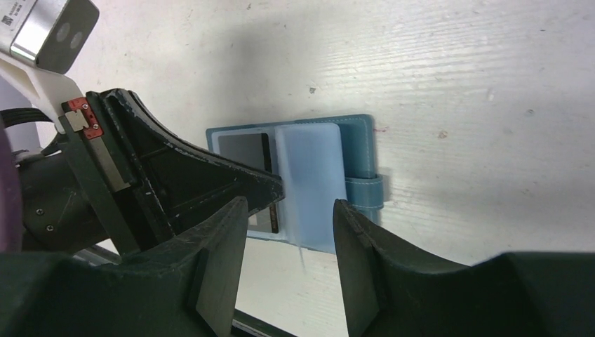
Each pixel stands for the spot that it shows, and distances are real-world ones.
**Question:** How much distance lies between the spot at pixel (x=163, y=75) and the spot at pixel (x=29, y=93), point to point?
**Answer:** 17.8 cm.

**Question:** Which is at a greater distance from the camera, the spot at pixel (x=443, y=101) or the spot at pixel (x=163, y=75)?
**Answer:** The spot at pixel (x=163, y=75).

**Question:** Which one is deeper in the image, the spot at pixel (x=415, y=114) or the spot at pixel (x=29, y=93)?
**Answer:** The spot at pixel (x=415, y=114).

